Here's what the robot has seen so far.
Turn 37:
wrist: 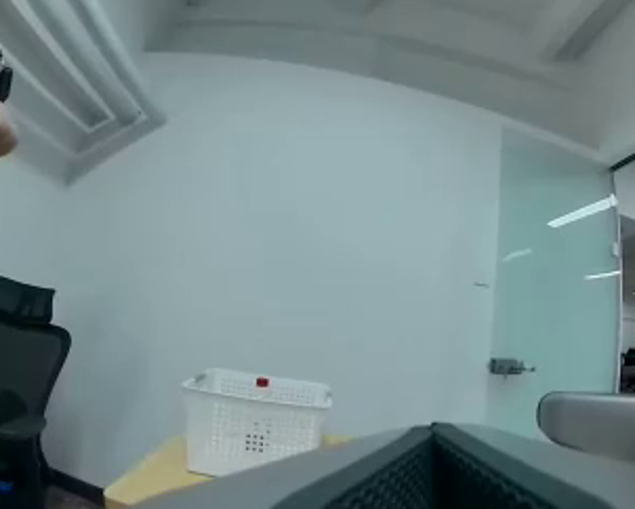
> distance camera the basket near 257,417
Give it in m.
0.73 metres
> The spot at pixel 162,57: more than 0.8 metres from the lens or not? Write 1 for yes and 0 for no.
1
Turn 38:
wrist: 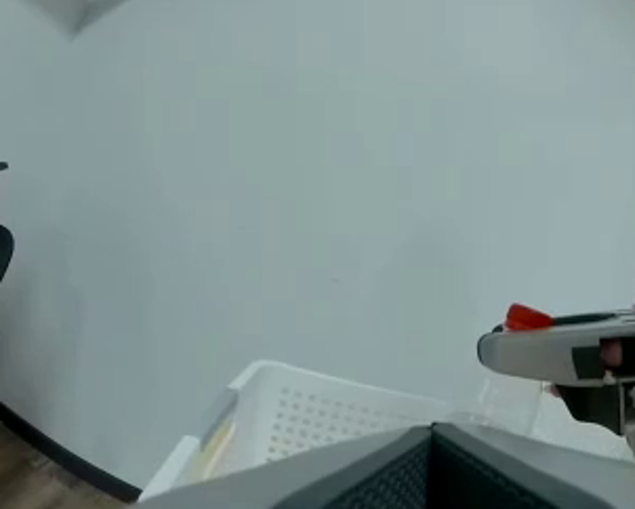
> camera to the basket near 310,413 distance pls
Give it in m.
0.36 metres
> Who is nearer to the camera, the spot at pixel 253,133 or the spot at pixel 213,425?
the spot at pixel 213,425
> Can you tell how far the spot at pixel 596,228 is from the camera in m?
0.75 metres
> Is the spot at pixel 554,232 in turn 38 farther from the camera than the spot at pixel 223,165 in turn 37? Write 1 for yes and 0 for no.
0
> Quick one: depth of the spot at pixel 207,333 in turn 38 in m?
0.94 metres
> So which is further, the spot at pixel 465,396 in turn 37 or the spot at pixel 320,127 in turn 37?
the spot at pixel 320,127 in turn 37
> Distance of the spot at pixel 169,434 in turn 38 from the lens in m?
0.97 metres
